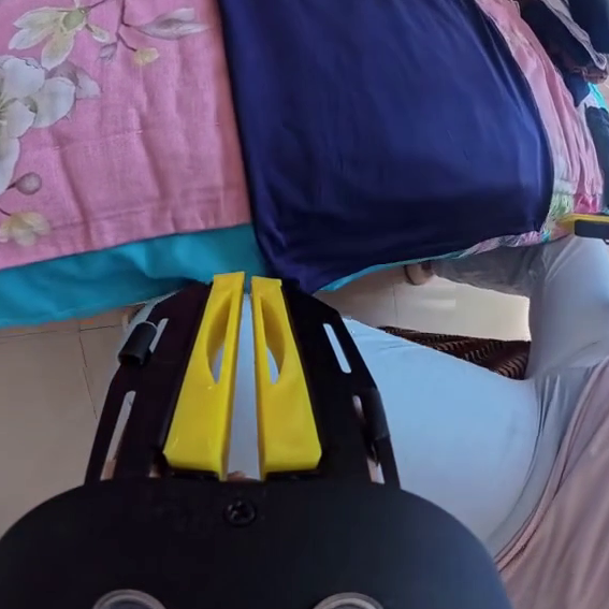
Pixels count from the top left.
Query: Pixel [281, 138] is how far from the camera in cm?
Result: 20.6 centimeters
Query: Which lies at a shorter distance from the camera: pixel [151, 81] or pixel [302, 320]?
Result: Pixel [302, 320]
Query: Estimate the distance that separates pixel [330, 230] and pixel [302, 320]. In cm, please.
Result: 16.3 centimeters
